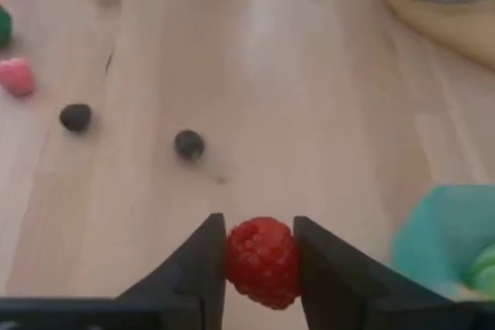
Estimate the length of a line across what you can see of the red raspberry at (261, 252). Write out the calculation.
Real size ≈ 2.5 cm
Opposite edges: (259, 216), (264, 305)
Size in the image = √((264 - 259)² + (305 - 216)²) = 89 px
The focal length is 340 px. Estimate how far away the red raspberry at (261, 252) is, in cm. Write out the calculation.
Distance from the camera = focal length × real size / size in the image = 340 × 2.5 / 89 = 9.6 cm
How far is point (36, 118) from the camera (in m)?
0.30
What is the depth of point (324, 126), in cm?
30.0
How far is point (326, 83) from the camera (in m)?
0.32
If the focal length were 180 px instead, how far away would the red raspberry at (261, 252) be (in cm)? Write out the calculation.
Distance from the camera = focal length × real size / size in the image = 180 × 2.5 / 89 = 5.1 cm
